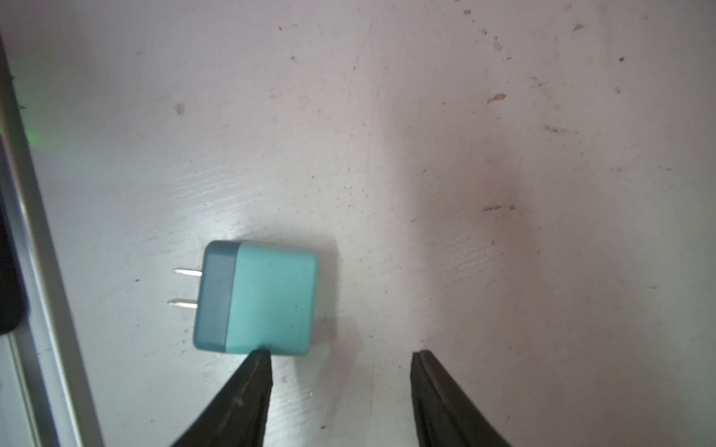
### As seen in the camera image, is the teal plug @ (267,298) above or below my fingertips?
above

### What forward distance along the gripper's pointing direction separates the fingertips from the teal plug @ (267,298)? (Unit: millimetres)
12 millimeters

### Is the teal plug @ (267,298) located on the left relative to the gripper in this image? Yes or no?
yes

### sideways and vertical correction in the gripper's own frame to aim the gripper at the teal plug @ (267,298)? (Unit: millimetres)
32 millimeters to the left, then 20 millimeters up

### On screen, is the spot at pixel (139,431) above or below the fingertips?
below

